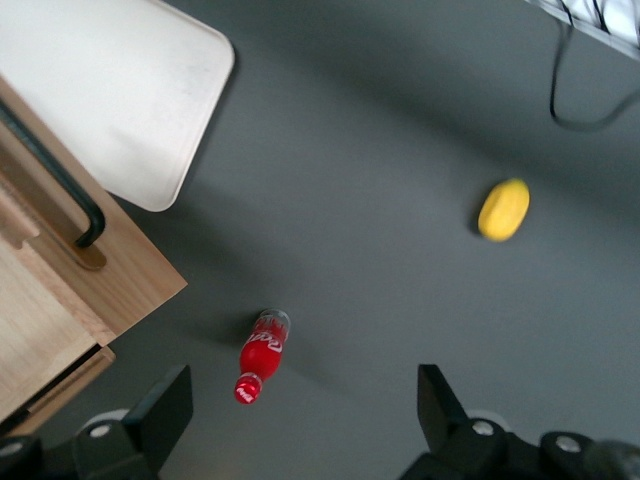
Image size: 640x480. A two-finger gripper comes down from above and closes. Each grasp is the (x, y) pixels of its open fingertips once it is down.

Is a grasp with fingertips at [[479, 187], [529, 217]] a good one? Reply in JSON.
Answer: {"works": true}

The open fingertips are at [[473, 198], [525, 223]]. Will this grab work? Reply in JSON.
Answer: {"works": true}

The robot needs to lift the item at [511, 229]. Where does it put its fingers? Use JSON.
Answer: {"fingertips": [[471, 200], [529, 217]]}

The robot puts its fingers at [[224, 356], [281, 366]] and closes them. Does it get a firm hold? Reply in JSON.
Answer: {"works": false, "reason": "slips"}

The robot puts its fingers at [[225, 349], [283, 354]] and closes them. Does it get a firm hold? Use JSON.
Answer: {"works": false, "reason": "misses"}

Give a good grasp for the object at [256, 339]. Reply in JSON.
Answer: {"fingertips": [[228, 369], [276, 382]]}

